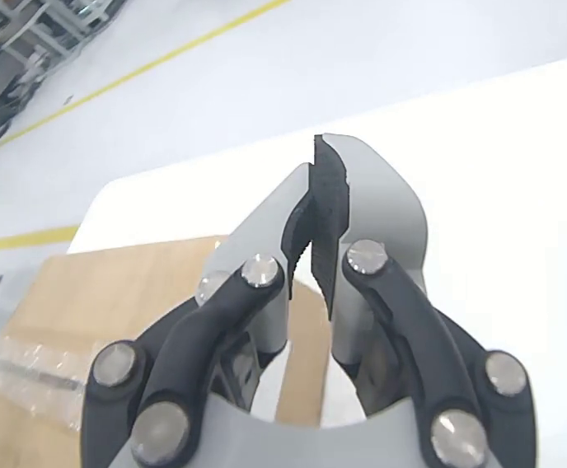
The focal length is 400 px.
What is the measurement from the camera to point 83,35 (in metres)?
4.667

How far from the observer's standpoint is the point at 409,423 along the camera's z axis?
6.5 centimetres

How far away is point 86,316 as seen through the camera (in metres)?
0.397

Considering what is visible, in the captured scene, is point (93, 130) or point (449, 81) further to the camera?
point (93, 130)

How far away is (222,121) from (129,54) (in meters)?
2.115

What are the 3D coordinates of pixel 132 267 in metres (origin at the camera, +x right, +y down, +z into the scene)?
(-0.143, 0.030, 0.391)

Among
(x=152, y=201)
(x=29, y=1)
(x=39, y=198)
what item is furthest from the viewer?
(x=29, y=1)

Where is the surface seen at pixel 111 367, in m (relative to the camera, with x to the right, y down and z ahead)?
(-0.031, 0.023, 0.077)

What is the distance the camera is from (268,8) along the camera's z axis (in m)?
2.422

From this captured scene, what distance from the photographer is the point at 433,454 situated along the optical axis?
2.32 inches

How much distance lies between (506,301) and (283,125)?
60.83 inches

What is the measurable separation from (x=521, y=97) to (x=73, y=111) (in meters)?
3.987

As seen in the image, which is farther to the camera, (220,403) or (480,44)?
(480,44)

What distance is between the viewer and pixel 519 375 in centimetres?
7.0

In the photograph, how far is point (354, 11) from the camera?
6.107 ft

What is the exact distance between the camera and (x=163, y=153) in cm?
226.3

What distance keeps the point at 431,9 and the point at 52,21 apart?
5.013 meters

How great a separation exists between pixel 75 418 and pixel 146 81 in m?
3.096

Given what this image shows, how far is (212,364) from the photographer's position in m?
0.077

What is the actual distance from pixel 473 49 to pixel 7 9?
565.9 centimetres

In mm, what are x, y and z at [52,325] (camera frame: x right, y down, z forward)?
(-230, 89, 423)

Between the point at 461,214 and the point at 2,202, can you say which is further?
the point at 2,202

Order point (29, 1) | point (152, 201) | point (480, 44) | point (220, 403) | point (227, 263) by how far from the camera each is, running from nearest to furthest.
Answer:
point (220, 403)
point (227, 263)
point (152, 201)
point (480, 44)
point (29, 1)
